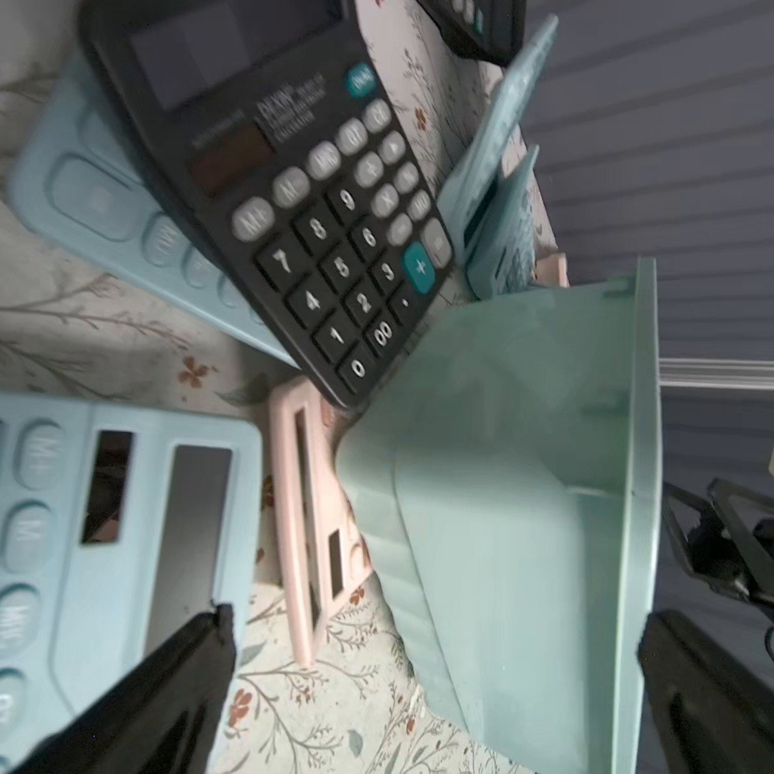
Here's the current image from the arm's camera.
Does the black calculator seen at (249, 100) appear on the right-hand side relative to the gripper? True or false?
false
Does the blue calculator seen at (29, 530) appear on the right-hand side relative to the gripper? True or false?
false
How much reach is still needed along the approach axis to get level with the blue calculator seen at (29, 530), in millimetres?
30
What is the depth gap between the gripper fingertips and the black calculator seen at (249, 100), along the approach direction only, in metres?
0.112
